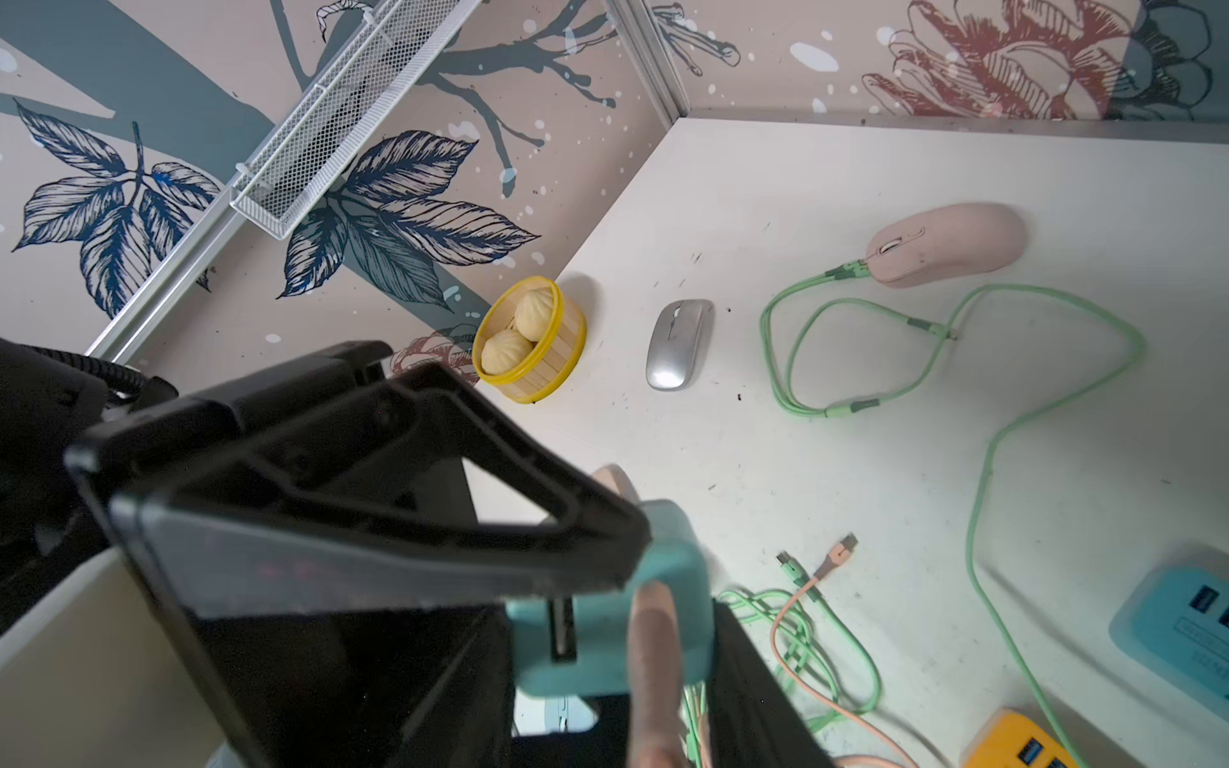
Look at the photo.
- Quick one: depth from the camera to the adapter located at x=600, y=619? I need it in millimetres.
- I'd say 82 millimetres.
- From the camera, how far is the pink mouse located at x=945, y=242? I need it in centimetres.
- About 35.8 centimetres from the camera.
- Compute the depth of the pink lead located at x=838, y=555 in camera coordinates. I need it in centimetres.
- About 32.8 centimetres from the camera.
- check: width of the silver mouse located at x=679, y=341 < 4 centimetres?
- Nope.
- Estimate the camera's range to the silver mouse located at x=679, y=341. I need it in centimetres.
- 48.5 centimetres from the camera.
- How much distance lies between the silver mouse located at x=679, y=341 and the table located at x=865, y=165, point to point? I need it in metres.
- approx 0.274 metres
